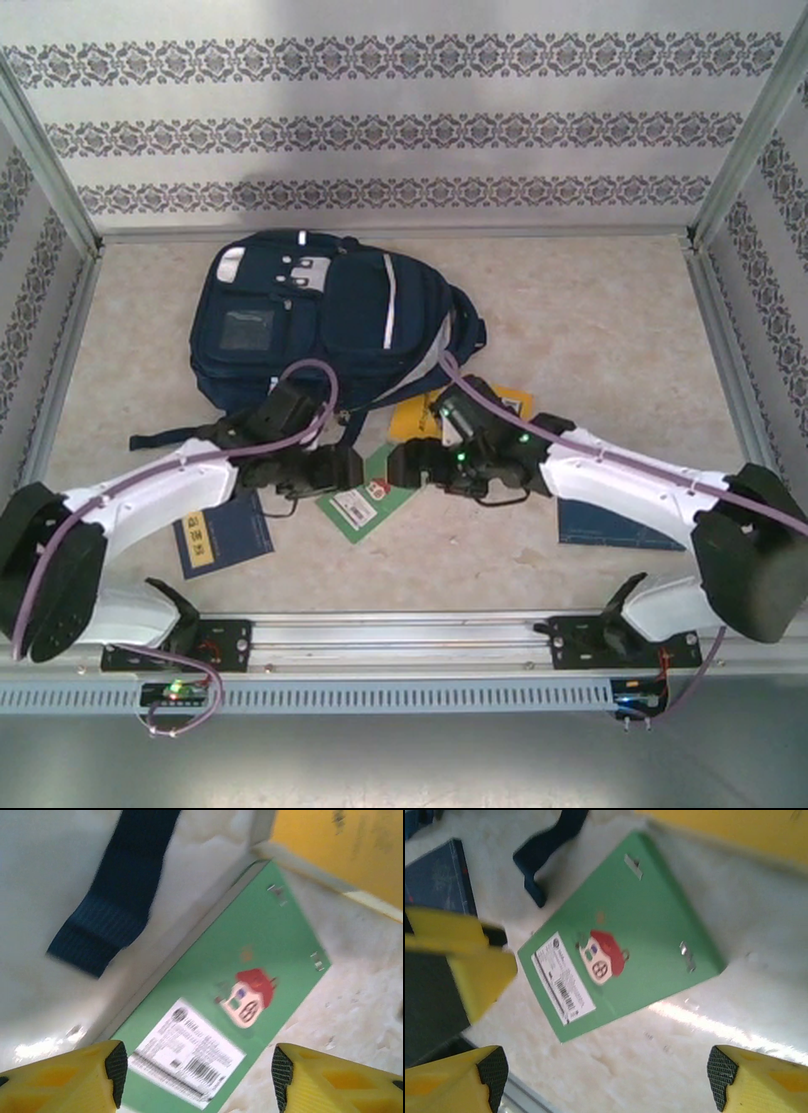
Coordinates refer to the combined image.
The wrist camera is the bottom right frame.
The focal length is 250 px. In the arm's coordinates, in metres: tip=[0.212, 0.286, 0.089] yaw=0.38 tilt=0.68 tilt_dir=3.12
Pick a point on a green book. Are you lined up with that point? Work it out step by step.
Green book: pixel (625, 942)
Spot straight below the gripper: (682, 1000)
Gap right in the picture ≈ -0.031 m
Gap up in the picture ≈ 0.036 m
Picture right, in the arm's axes = (cos(yaw), sin(yaw)) = (cos(0.38), sin(0.38)) = (0.929, 0.371)
Picture up, in the arm's axes = (-sin(yaw), cos(yaw)) = (-0.371, 0.929)
Move = gap right · picture right + gap up · picture up = -0.031 · (0.929, 0.371) + 0.036 · (-0.371, 0.929) = (-0.042, 0.022) m
Target = tip + move = (0.212, 0.286) + (-0.042, 0.022) = (0.170, 0.308) m
Length of the move = √((-0.042)² + 0.022²) = 0.047 m
Lined up (within 0.02 m)? 0.047 ≥ 0.02, so no
